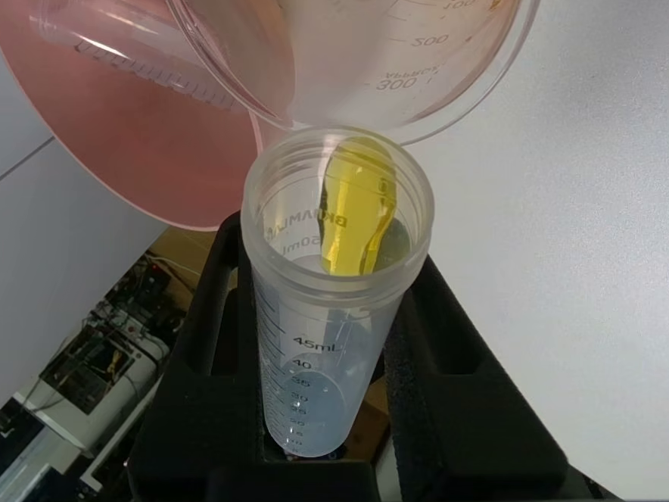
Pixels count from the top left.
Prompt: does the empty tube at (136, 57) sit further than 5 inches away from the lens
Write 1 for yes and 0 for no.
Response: 1

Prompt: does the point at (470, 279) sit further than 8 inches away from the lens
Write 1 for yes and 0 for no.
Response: 1

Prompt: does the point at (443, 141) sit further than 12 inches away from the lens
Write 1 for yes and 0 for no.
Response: 0

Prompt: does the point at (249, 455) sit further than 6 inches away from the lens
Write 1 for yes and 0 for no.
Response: 0

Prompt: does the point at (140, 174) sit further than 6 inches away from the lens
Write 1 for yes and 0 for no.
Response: 1

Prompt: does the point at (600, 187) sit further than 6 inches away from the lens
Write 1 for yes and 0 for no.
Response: 1

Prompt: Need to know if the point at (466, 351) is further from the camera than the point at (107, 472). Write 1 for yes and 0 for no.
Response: 0

